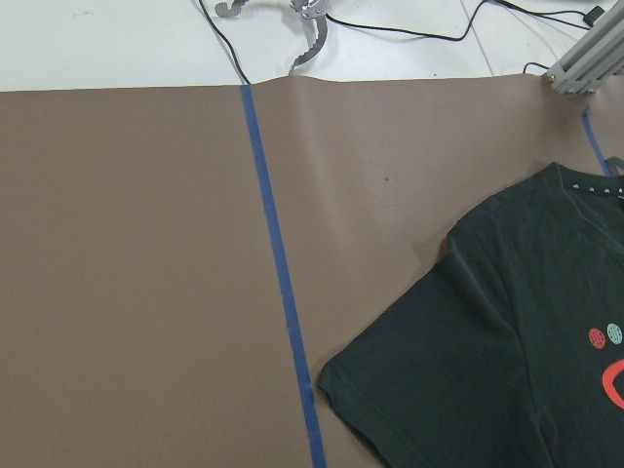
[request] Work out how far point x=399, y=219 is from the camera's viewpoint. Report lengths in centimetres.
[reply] Depth: 42.8 centimetres.
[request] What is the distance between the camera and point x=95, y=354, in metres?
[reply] The depth is 0.325 metres.
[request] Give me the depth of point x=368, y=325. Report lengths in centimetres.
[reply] Close to 38.3 centimetres.
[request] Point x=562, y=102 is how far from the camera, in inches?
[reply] That's 21.2 inches.
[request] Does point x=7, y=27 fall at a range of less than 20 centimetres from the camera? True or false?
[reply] false
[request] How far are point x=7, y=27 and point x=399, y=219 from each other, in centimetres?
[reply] Somewhere around 49.5 centimetres.
